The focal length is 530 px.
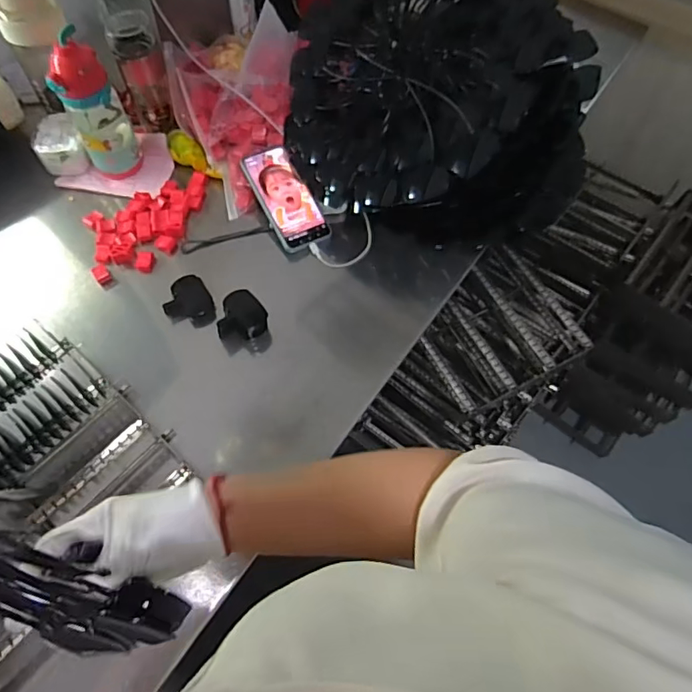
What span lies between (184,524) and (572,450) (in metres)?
1.377

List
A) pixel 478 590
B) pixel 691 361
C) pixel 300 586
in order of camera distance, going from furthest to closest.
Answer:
pixel 691 361
pixel 300 586
pixel 478 590

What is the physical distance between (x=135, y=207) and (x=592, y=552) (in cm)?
74.8

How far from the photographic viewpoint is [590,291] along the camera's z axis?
123.7cm

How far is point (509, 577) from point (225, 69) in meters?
0.819

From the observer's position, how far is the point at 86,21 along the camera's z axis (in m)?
0.956

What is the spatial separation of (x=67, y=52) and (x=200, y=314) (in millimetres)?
374

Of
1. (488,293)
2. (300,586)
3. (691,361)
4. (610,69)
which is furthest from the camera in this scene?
(691,361)

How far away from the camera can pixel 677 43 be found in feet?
3.508

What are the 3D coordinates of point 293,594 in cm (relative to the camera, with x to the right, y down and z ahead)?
(-3.4, 15.7, 33.8)

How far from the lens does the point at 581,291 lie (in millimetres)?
1250

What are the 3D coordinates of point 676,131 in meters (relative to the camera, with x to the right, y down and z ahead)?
(0.714, -0.467, 1.159)

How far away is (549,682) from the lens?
0.202 meters

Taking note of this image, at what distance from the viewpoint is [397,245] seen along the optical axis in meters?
0.796

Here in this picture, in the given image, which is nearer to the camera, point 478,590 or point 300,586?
point 478,590

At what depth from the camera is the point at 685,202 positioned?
3.801 ft

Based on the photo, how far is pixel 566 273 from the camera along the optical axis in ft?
4.606

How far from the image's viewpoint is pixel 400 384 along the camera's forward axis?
1.059 m

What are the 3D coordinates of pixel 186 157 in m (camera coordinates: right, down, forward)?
(-0.251, -0.296, 0.803)

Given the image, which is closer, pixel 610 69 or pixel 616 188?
pixel 610 69

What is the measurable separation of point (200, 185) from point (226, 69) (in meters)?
0.191

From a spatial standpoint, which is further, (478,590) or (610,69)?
(610,69)

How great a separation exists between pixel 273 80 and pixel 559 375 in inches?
34.65
